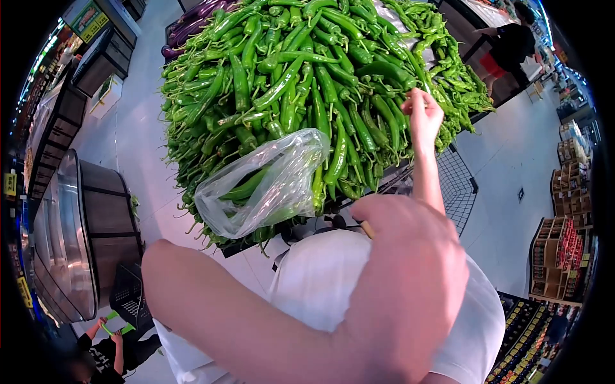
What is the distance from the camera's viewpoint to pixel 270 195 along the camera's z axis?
33.1cm

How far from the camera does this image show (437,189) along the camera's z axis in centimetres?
34.3

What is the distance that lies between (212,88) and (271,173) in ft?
0.893

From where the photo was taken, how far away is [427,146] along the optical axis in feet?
1.029

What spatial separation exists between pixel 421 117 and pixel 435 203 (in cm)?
17.9

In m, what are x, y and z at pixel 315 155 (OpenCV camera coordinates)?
(0.018, -0.060, 0.338)

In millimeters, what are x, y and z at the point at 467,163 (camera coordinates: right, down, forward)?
(1760, -284, 1576)

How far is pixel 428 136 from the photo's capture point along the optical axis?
30.3cm

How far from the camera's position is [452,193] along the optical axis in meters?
1.068

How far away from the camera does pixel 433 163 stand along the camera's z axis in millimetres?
326

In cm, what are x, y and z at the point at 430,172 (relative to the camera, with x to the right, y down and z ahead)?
(24.6, -3.4, 33.0)

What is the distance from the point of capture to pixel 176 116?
464 mm

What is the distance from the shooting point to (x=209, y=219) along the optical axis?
0.955 feet

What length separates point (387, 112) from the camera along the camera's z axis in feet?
1.612
